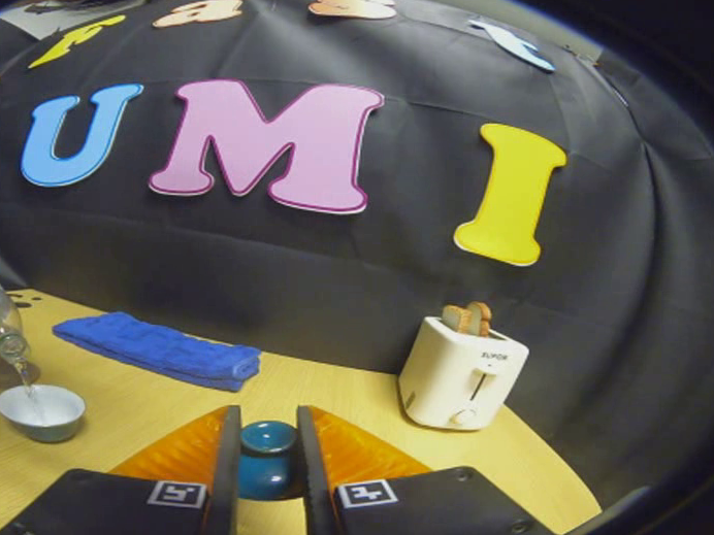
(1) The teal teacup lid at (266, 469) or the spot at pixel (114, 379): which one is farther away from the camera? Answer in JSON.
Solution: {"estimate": "spot at pixel (114, 379)"}
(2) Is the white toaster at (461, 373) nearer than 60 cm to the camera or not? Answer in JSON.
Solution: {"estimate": true}
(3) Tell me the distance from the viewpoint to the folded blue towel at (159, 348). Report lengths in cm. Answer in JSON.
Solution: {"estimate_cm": 38.6}
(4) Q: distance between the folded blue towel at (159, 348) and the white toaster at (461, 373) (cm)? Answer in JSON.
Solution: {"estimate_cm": 43.5}
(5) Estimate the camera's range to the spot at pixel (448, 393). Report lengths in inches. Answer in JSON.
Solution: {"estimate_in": 14.1}
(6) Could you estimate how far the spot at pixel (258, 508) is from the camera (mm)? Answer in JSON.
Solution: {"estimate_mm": 157}
